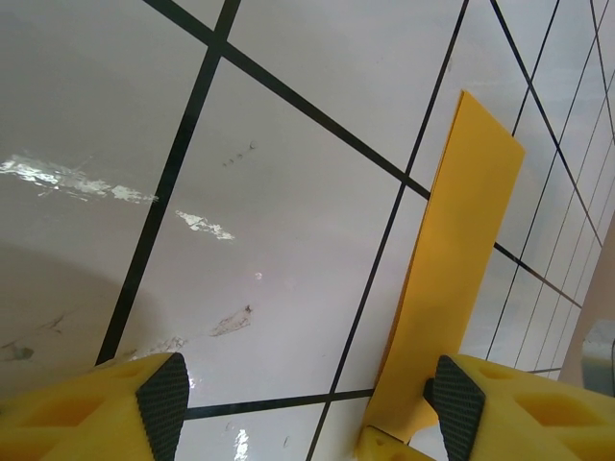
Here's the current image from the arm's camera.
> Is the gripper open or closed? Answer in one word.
Open
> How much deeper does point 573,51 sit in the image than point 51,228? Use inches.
8.0
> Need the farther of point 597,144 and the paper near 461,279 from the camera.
point 597,144
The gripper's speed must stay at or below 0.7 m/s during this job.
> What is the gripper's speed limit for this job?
The gripper's speed limit is 0.7 m/s.
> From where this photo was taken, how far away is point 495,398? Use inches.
2.7
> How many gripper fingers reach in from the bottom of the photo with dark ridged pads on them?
Two
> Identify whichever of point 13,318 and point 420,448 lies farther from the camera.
point 420,448
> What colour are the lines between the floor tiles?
Black
